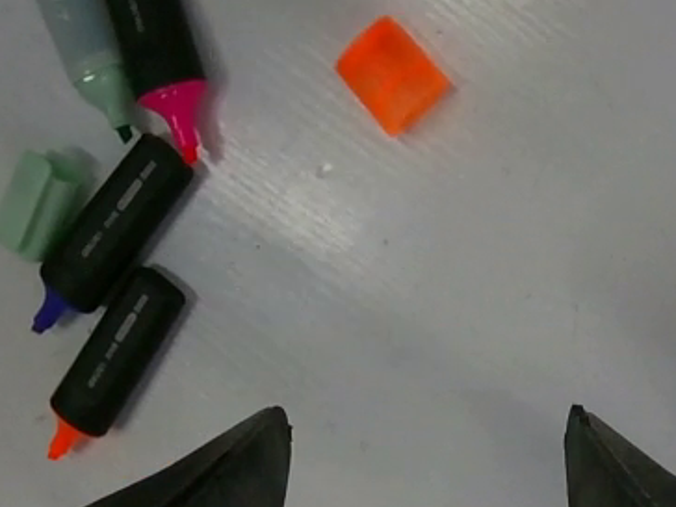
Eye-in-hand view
gripper aperture needed for the orange cap at 387,71?
3.3 cm.
Could you work out the distance between the pink cap at 177,101 and the orange cap at 387,71?
7.9 cm.
